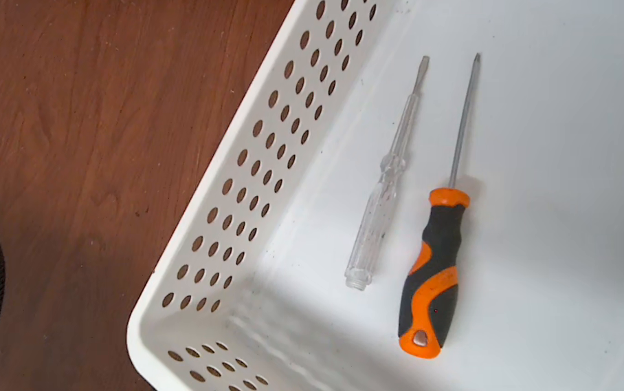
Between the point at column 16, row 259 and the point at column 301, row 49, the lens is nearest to the point at column 301, row 49.
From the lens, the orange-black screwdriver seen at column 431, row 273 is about 234 mm away.
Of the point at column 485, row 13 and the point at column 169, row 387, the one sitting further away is the point at column 485, row 13.
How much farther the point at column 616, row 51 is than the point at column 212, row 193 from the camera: 39 mm.
